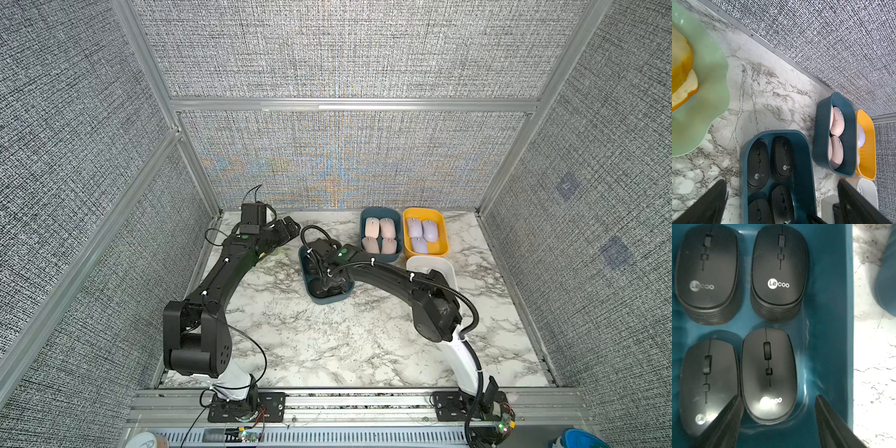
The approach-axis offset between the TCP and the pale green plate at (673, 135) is 3.4 inches.
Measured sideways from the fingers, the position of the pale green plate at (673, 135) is 6.1 inches to the left.
